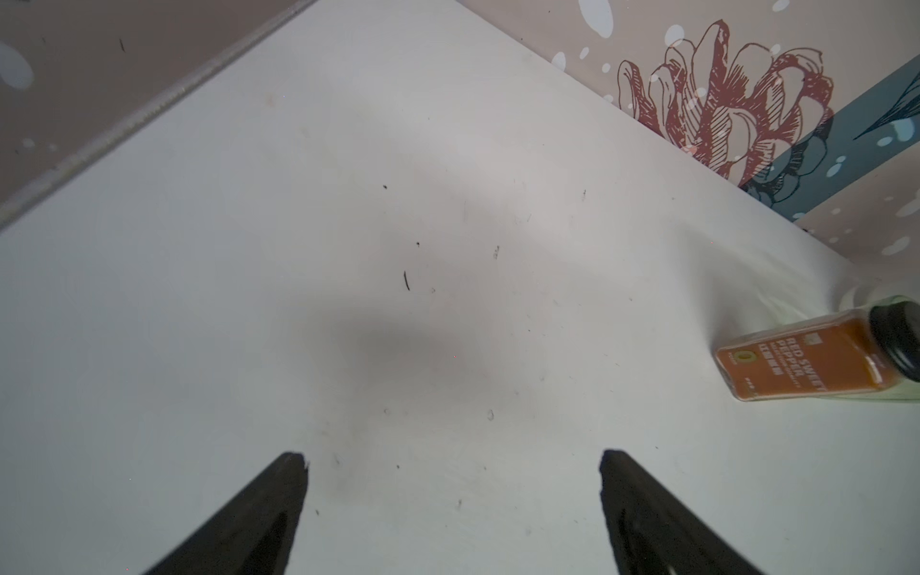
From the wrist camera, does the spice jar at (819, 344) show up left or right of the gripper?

right

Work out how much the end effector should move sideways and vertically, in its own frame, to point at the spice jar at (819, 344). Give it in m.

right 0.240 metres, down 0.042 metres

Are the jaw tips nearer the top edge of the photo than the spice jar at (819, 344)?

no

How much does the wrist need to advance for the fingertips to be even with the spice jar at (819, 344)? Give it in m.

roughly 0.109 metres

